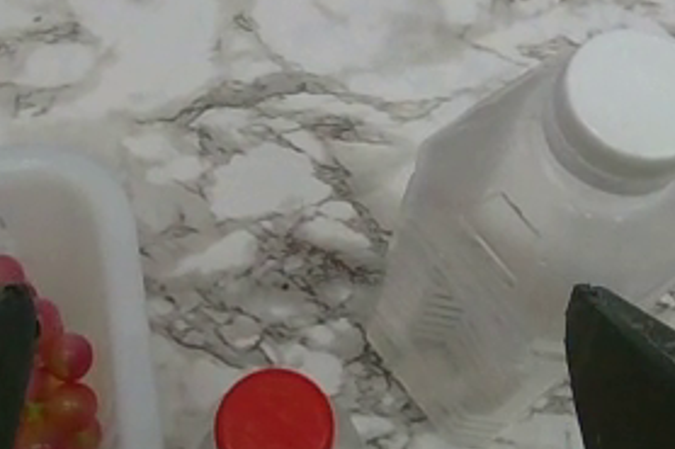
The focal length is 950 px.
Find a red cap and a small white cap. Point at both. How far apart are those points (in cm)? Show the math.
Red cap: pixel (273, 416), depth ≈ 24.6 cm
Small white cap: pixel (634, 93), depth ≈ 23.3 cm
Gap across the image ≈ 12.2 cm
Depth gap = 24.6 - 23.3 = 1.3 cm
Straight-line distance = √(gap across the image² + depth gap²) = √(12.2² + 1.3²) = 12.3 cm
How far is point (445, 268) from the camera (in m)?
0.295
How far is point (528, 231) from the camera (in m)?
0.258
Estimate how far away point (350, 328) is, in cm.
43.9
